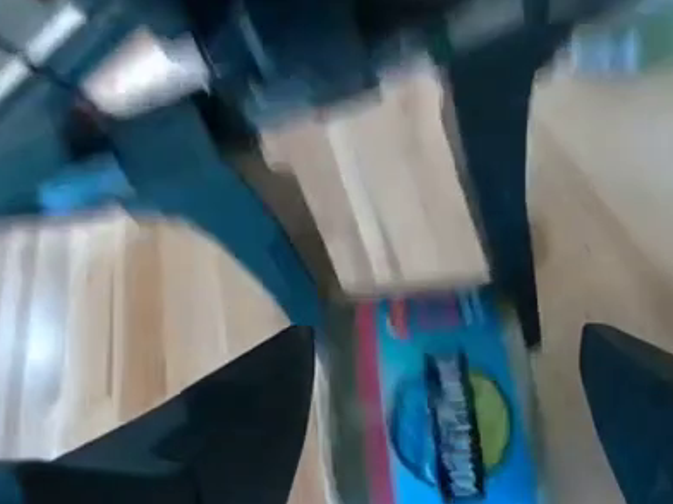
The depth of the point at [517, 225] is 12.9 centimetres.
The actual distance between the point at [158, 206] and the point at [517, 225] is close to 8.3 centimetres.
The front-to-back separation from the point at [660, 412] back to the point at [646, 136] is 11.8 centimetres.
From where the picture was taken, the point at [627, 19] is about 18.3 centimetres away.
